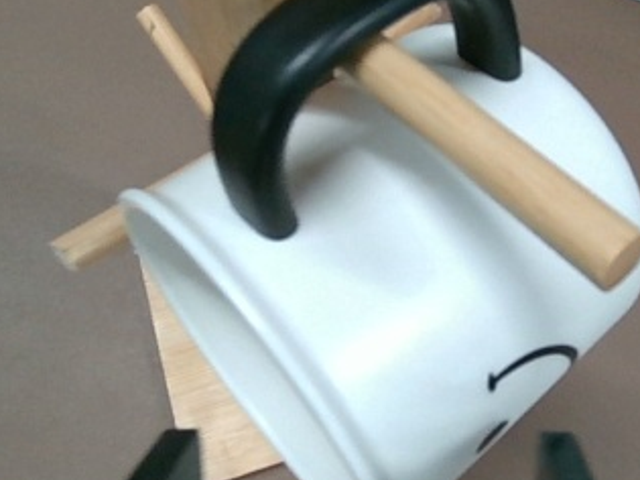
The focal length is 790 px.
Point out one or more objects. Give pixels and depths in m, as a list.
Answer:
- cup [411, 287]: 0.135 m

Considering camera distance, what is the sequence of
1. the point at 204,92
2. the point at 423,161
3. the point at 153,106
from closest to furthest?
the point at 423,161, the point at 204,92, the point at 153,106

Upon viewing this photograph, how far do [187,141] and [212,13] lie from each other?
0.322m

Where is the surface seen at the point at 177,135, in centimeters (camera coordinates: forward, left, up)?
(46.9, 8.1, 6.2)

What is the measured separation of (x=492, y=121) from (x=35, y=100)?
0.417 meters

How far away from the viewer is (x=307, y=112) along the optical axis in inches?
6.00

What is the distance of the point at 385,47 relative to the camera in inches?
4.88

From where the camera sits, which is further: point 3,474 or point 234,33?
point 3,474

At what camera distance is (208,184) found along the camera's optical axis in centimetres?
14.7

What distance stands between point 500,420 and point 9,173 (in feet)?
1.267

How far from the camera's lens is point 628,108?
463 millimetres

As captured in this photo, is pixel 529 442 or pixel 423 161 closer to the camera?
pixel 423 161

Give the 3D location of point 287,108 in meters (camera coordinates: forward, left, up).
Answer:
(0.119, 0.005, 0.020)

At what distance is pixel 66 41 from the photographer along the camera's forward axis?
48.8cm

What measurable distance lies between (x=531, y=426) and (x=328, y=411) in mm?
319

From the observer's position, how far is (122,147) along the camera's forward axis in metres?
0.468

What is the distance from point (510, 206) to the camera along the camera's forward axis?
0.108 m

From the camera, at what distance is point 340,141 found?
146 mm
